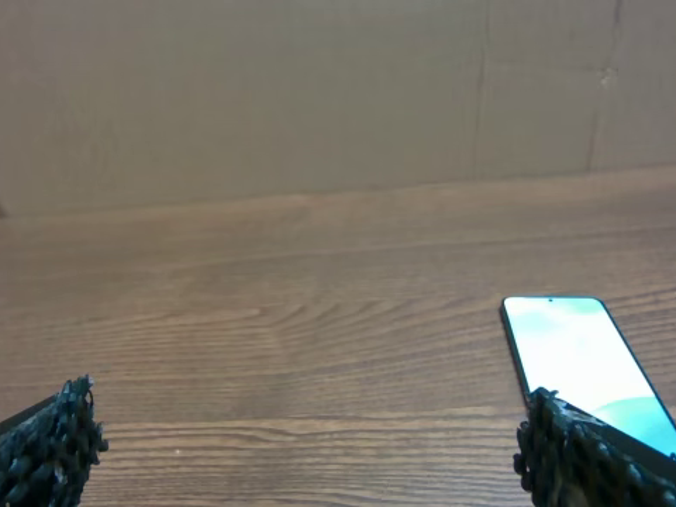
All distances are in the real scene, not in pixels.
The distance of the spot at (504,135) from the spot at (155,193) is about 46.0 cm.
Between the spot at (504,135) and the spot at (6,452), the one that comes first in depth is the spot at (6,452).
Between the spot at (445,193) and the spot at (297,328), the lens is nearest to the spot at (297,328).
